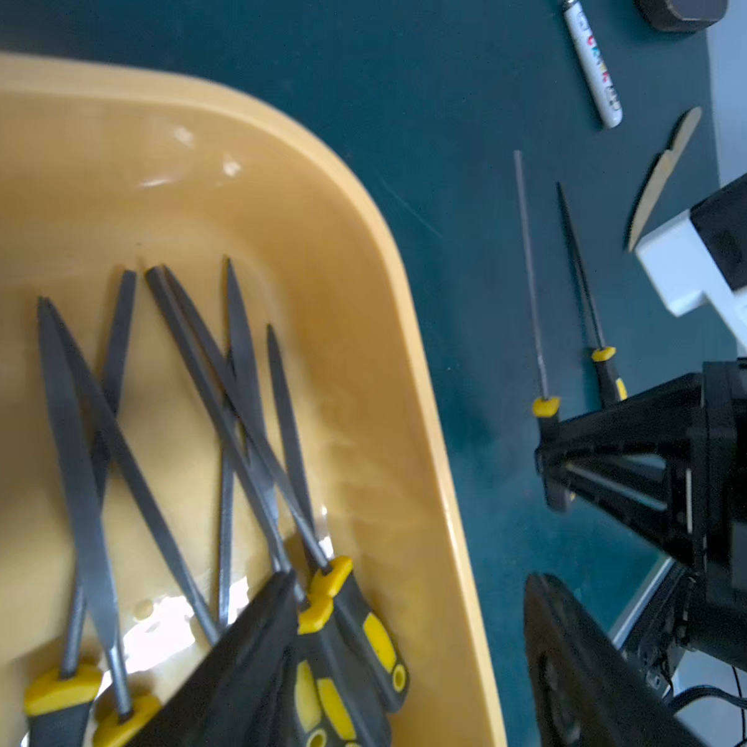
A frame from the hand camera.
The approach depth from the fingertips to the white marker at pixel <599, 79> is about 28.2 cm.
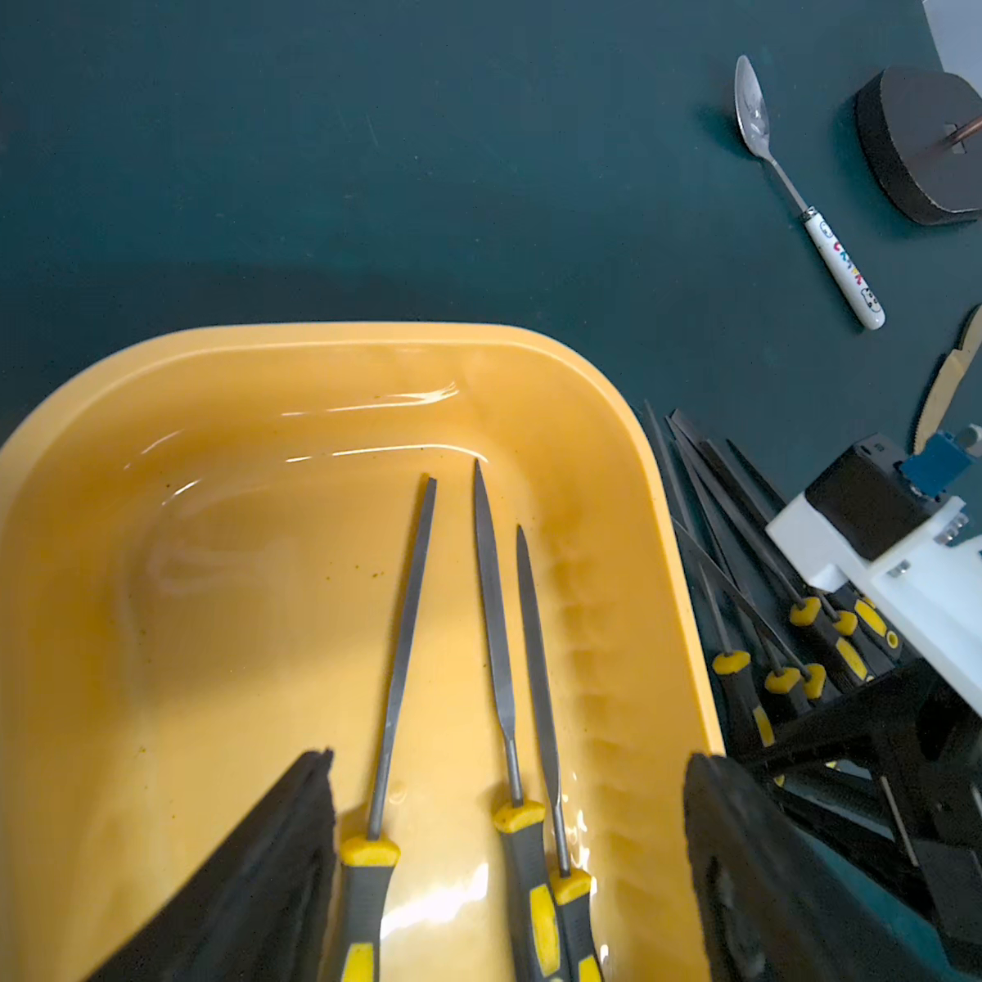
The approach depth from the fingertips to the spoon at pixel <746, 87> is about 33.9 cm.
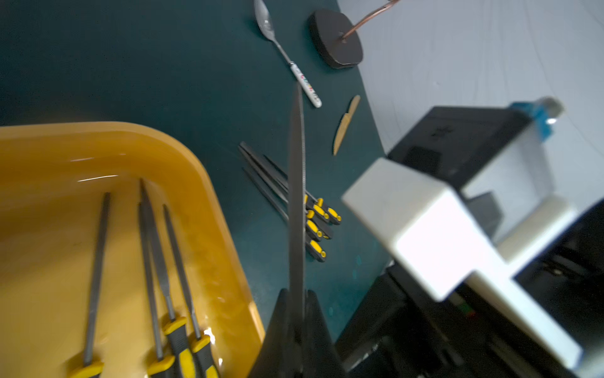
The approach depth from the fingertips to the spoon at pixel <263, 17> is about 33.8 cm.
